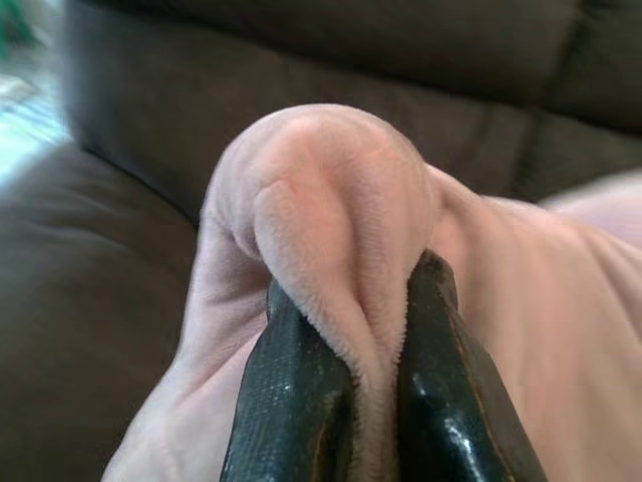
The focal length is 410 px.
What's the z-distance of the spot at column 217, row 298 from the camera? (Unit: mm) 115 millimetres.
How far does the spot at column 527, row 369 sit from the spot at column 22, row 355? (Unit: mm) 341 millimetres.
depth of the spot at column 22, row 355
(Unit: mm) 297 millimetres.
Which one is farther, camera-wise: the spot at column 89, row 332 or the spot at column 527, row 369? The spot at column 89, row 332.
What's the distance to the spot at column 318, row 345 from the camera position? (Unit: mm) 59 millimetres.
